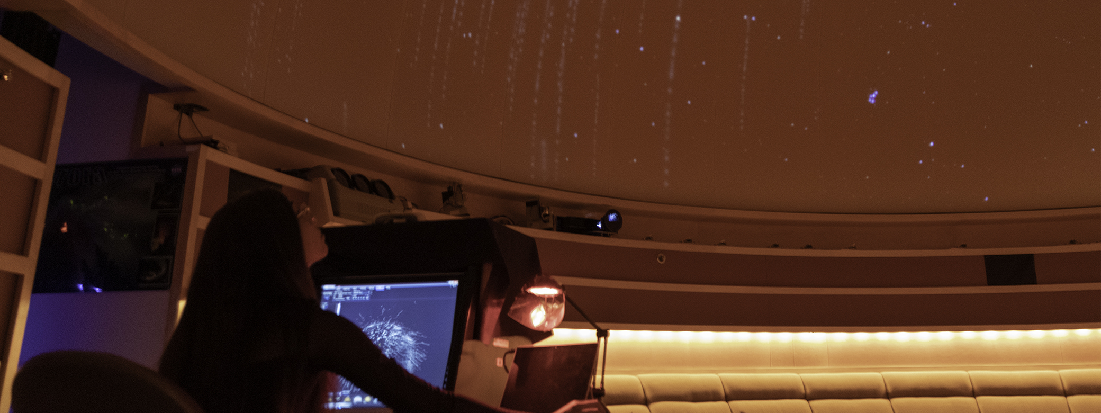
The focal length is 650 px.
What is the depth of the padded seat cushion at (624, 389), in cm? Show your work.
Edges: (602, 398), (645, 399)
Physical size ~ 25.0 cm
Size in the image = sqrt((645 - 602)**2 + (399 - 398)**2) = 43 px
Depth = focal length * physical size / size in the image = 650 * 25.0 / 43 = 377.9 cm
